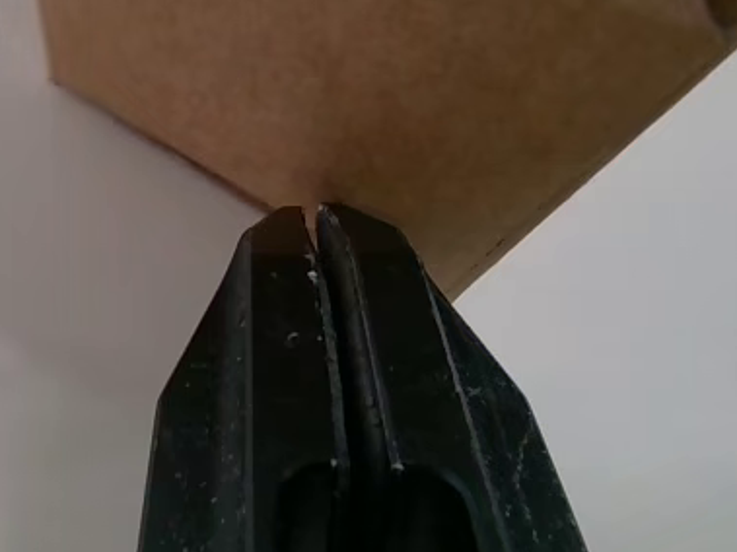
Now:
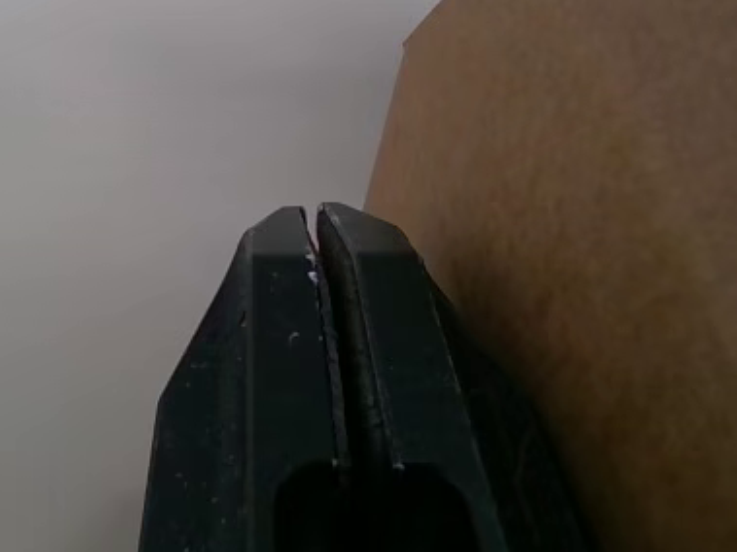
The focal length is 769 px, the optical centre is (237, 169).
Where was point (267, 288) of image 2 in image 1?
on the gripper
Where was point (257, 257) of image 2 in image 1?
on the gripper
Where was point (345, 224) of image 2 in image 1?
on the gripper
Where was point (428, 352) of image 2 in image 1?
on the gripper
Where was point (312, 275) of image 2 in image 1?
on the gripper
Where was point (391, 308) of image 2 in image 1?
on the gripper
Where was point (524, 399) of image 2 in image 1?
on the gripper
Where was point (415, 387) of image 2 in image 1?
on the gripper
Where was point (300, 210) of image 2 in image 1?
on the gripper
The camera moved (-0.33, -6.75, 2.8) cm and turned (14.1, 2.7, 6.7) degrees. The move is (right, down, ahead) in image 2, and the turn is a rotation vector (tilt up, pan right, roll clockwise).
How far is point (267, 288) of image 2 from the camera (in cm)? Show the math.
Same point in image 1: it moves with the camera, so can't triangulate
Depth by eye ≈ 7.0 cm
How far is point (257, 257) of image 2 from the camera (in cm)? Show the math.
Same point in image 1: it moves with the camera, so can't triangulate
Depth by eye ≈ 7.5 cm
